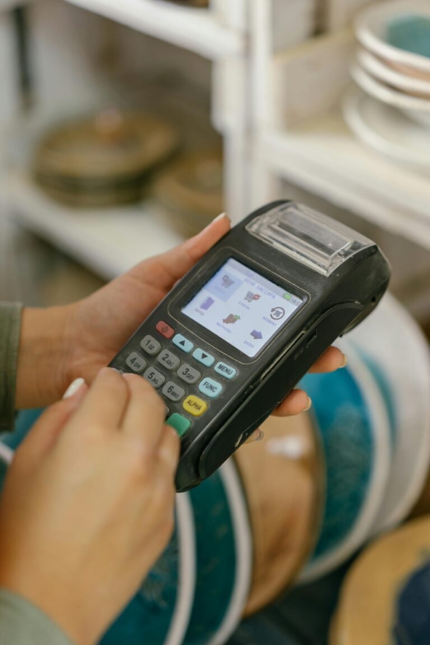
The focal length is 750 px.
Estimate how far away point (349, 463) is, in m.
0.888
